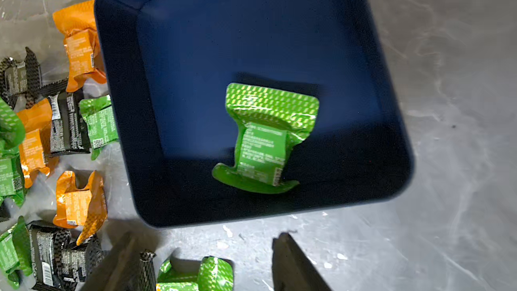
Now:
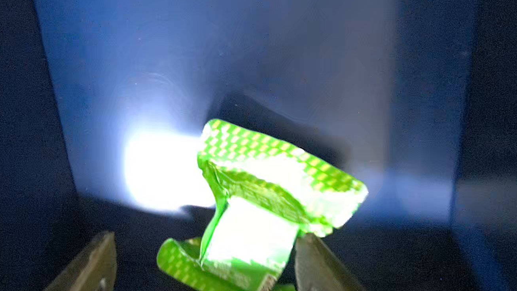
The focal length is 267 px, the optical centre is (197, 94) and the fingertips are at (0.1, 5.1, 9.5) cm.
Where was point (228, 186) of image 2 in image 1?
[244, 119]
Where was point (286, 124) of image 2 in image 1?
[270, 81]
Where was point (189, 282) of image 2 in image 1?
[233, 184]
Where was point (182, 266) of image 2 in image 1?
[228, 175]
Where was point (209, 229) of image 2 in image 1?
[237, 147]
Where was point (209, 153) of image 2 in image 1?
[231, 103]
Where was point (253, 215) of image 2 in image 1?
[260, 131]
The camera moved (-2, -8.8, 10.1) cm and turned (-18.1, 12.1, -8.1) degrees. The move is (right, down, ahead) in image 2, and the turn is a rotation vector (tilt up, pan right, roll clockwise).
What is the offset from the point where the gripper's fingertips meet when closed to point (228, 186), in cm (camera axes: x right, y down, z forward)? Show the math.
Match in image 1: (244, 119)
Lens distortion: small
With the camera's turn undone = (244, 119) rotated by (18.1, -12.1, 8.1) degrees = (189, 36)
Disparity in y = 36 - 186 = -150 px
Pixels from centre = 36 - 94 = -58 px
Depth = (focal length * move down - pixels from centre * move ahead) / disparity = (267 * (-8.8) - (-58) * 10.1) / (-150) = (-2349.6 - (-585.8)) / (-150) = -1763.8 / (-150) = 11.8 cm
Right of the camera ≈ 1.3 cm
Down from the camera ≈ 3.8 cm
Offset = (right, down, depth) - fingertips = (1.3, 3.8, 11.8) - (0.1, 5.1, 9.5) = (1.2, -1.3, 2.3) cm
Between the fingers? no
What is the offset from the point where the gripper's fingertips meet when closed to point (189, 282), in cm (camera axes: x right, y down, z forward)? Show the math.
Match in image 1: (233, 184)
Lens distortion: small
With the camera's turn undone = (233, 184) rotated by (18.1, -12.1, 8.1) degrees = (169, 96)
Disparity in y = 96 - 282 = -186 px
Pixels from centre = 96 - 94 = 2 px
Depth = (focal length * move down - pixels from centre * move ahead) / disparity = (267 * (-8.8) - 2 * 10.1) / (-186) = (-2349.6 - 20.2) / (-186) = -2369.8 / (-186) = 12.7 cm
Right of the camera ≈ -0.4 cm
Down from the camera ≈ 8.4 cm
Offset = (right, down, depth) - fingertips = (-0.4, 8.4, 12.7) - (0.1, 5.1, 9.5) = (-0.5, 3.3, 3.2) cm
Between the fingers? no
